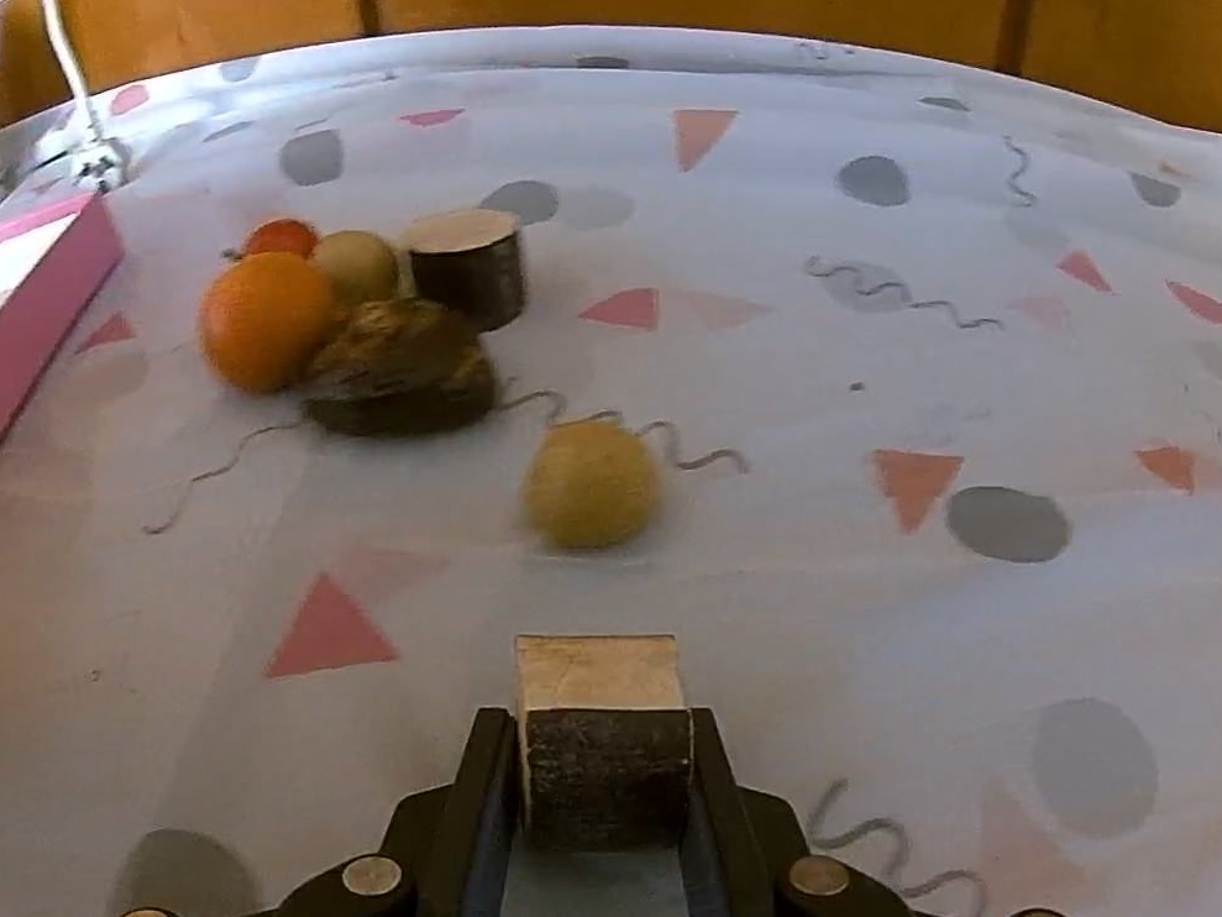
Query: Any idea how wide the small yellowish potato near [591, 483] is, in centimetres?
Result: 2.7
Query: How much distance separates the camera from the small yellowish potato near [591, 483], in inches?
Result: 5.7
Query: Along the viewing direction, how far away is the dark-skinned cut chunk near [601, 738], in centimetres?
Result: 10.1
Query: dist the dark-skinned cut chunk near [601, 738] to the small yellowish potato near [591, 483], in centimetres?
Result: 5.7
